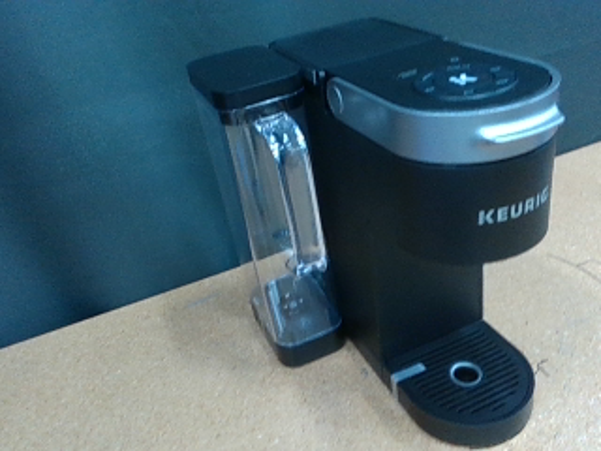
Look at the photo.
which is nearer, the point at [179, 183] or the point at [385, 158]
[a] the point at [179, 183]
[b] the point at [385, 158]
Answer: [b]
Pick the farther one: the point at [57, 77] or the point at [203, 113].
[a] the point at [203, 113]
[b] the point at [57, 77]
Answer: [b]
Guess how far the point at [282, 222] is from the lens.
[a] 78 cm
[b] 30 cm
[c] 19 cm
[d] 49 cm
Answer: [d]
